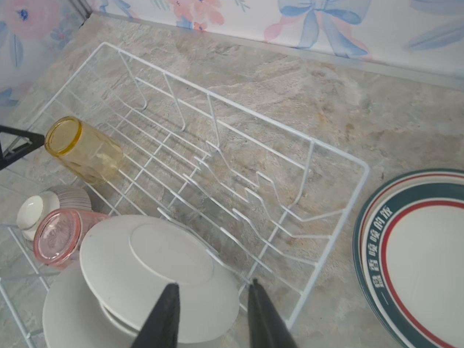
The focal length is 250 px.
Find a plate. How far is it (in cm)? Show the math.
Position in the image: (138, 253)
Edge pixels: (90, 229), (227, 329)
Span in pixels = sqrt((227 - 90)^2 + (329 - 229)^2) = 170 px
Real span ≈ 15.5 cm
Distance = focal length * real span / span in pixels = 250 * 15.5 / 170 = 22.8 cm
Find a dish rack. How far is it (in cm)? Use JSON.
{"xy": [221, 170], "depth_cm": 40.0}
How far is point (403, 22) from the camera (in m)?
0.357
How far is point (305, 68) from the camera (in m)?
0.439
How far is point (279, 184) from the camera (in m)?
0.365
